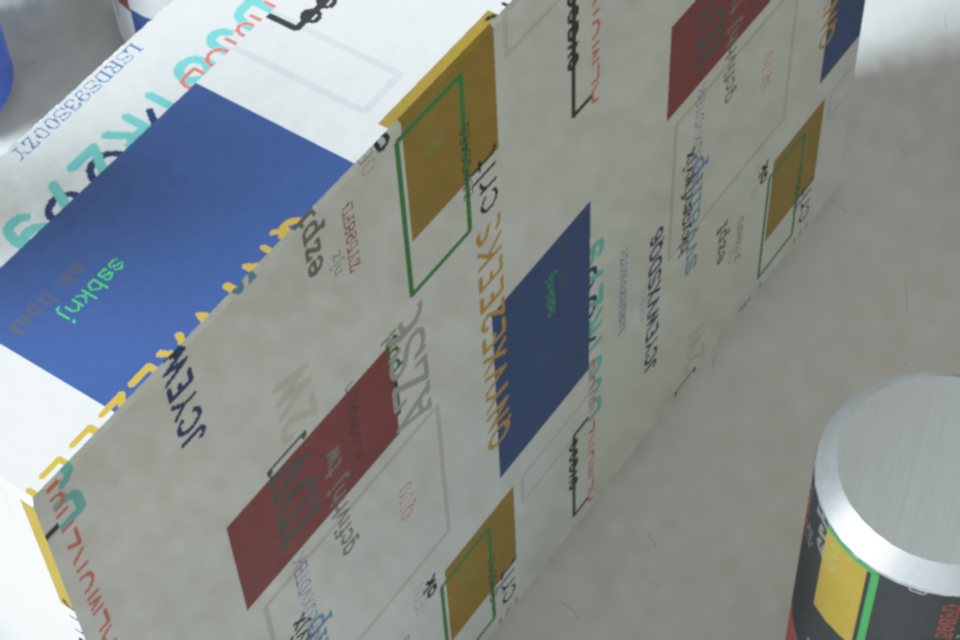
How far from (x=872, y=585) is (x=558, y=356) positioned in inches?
4.38

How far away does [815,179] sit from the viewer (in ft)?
1.974

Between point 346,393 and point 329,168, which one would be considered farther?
point 346,393

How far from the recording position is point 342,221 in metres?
0.359

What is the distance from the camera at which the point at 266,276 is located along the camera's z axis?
13.58 inches

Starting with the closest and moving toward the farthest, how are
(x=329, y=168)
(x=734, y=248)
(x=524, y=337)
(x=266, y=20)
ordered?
(x=329, y=168) → (x=266, y=20) → (x=524, y=337) → (x=734, y=248)

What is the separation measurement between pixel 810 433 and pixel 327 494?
8.11 inches

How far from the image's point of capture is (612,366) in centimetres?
52.1

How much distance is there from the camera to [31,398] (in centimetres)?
32.7

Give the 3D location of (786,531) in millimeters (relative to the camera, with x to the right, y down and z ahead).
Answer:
(83, 57, 552)

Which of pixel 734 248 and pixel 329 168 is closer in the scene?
pixel 329 168

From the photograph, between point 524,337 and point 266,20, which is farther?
point 524,337

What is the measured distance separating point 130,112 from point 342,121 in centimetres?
3.8

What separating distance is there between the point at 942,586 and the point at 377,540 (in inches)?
4.77

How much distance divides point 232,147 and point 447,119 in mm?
42

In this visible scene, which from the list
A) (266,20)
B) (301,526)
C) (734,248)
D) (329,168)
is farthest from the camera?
(734,248)

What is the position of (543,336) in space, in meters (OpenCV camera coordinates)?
(0.015, 0.004, 0.469)

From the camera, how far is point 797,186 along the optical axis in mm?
589

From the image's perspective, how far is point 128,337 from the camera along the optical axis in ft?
1.094

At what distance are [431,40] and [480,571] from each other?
17.4cm

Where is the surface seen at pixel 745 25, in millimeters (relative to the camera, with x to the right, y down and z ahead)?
(64, -71, 491)

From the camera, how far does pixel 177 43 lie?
0.375 metres

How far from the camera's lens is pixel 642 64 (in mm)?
446
